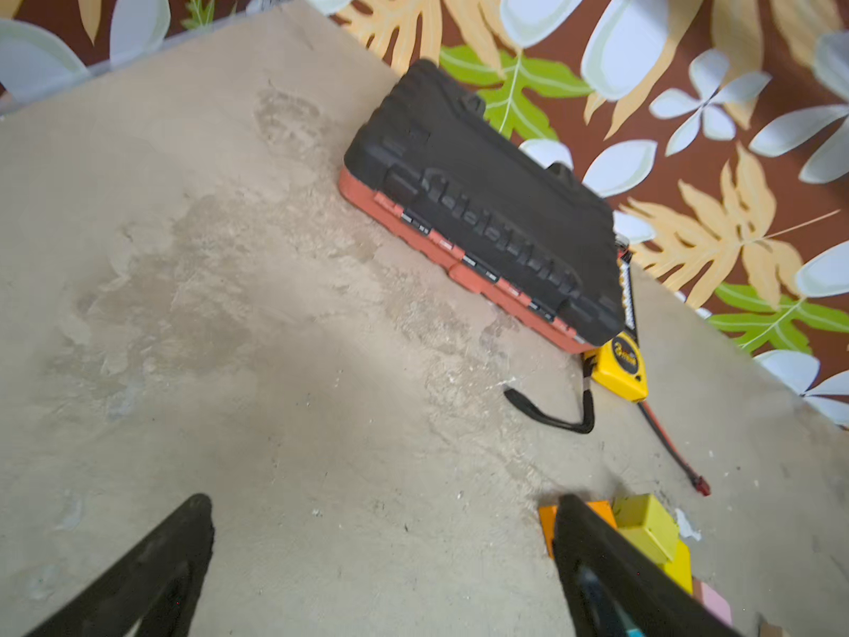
Q: What move in the plane normal to the approach direction makes the tool tip face the black case at (x=529, y=224) head-on (millimeters)? Roughly is fine. Tell me briefly.
A: Approximately 126 mm to the right and 16 mm up.
Q: What's the left-right and up-down distance between where the gripper is pointing and the yellow cube at (x=646, y=523) (millimeters)? Roughly is fine. Tell me briefly.
A: Adjust 182 mm to the right and 142 mm down.
Q: The yellow cube at (x=646, y=523) — how far ahead of the fingertips along the approach axis (millimeters)? Roughly is fine. Tell me briefly.
A: Roughly 96 mm ahead of the tips.
Q: How far ahead, along the approach direction, is the black case at (x=529, y=224) from the gripper fingers (millimeters)? Roughly is fine. Tell me briefly.
A: 237 mm more.
